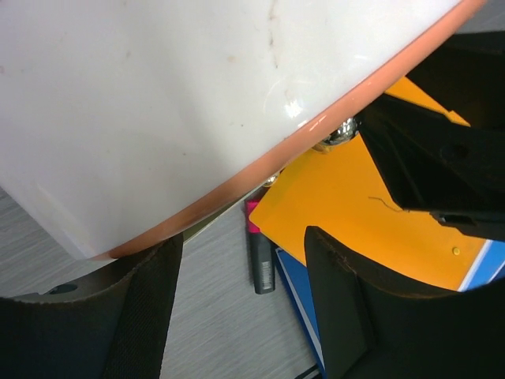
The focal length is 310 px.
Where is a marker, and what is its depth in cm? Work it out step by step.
Position in the image: (260, 245)
Edges: (249, 247), (272, 245)
Size in the image = √((272 − 249)² + (247 − 245)²) = 23 px
True size ≈ 2.5 cm
Distance from the camera = focal length × true size / size in the image = 310 × 2.5 / 23 = 33.7 cm
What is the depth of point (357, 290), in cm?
8.2
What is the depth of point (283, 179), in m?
0.331
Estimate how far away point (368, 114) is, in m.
0.155
